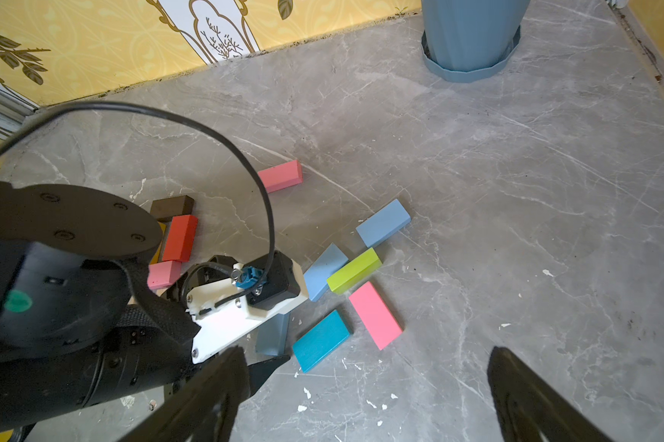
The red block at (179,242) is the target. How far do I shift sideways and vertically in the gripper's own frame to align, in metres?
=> left 0.246 m and down 0.097 m
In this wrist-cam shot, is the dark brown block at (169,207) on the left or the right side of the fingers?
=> left
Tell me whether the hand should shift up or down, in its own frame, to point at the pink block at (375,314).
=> down
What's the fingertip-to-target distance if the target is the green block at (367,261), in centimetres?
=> 18.0 cm
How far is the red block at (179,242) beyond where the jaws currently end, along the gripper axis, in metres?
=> 0.228 m
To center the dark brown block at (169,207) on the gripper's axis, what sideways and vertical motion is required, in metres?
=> left 0.281 m and down 0.070 m
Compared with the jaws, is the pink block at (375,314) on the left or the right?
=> right
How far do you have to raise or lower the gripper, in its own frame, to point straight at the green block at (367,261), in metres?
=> down 0.077 m
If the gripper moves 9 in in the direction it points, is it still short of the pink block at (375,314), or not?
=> no
